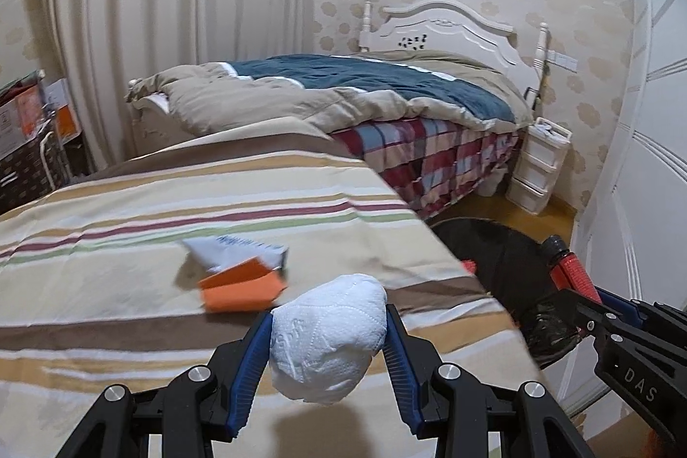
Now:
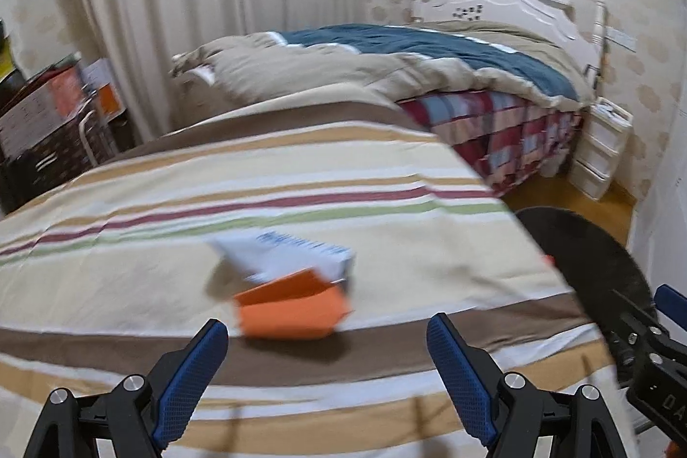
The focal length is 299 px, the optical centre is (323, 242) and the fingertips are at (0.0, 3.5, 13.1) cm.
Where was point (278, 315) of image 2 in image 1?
[232, 294]
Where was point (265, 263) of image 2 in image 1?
[222, 258]
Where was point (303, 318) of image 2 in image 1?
[250, 295]
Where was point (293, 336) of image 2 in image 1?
[243, 309]
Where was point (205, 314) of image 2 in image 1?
[175, 299]
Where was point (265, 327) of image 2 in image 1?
[222, 304]
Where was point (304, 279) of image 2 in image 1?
[251, 265]
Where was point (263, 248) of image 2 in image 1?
[220, 247]
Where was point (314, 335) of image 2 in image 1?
[258, 307]
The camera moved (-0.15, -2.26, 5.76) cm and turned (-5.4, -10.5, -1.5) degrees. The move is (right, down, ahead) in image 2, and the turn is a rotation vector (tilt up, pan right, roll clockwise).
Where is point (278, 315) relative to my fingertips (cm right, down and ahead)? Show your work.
In image 1: (232, 294)
Lens distortion: small
With the camera's turn undone = (232, 294) rotated by (5.4, 10.5, 1.5) degrees = (289, 262)
Disparity in y = 262 - 315 = -53 px
Pixels from centre = 262 - 242 = 20 px
Depth = (focal length × move down - pixels from centre × move ahead) / disparity = (299 × (-2.26) - 20 × 5.76) / (-53) = (-675.74 - 115.2) / (-53) = -790.94 / (-53) = 14.9 cm
Right of the camera = (x - centre x) × depth / focal length = (278 - 323) × 14.9 / 299 = -2.2 cm
Down from the camera = (y - centre y) × depth / focal length = (315 - 242) × 14.9 / 299 = 3.6 cm
From the fingertips = (right, down, depth) - fingertips = (-2.2, 3.6, 14.9) - (0.0, 3.5, 13.1) = (-2.2, 0.1, 1.8) cm
Between the fingers? no
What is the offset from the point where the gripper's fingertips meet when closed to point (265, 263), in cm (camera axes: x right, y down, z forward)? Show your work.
In image 1: (222, 258)
Lens distortion: small
With the camera's turn undone = (222, 258) rotated by (5.4, 10.5, 1.5) degrees = (280, 228)
Disparity in y = 228 - 263 = -35 px
Pixels from centre = 228 - 242 = -14 px
Depth = (focal length × move down - pixels from centre × move ahead) / disparity = (299 × (-2.26) - (-14) × 5.76) / (-35) = (-675.74 - (-80.64)) / (-35) = -595.1 / (-35) = 17.0 cm
Right of the camera = (x - centre x) × depth / focal length = (265 - 323) × 17.0 / 299 = -3.3 cm
Down from the camera = (y - centre y) × depth / focal length = (263 - 242) × 17.0 / 299 = 1.2 cm
From the fingertips = (right, down, depth) - fingertips = (-3.3, 1.2, 17.0) - (0.0, 3.5, 13.1) = (-3.3, -2.3, 3.9) cm
Between the fingers? no
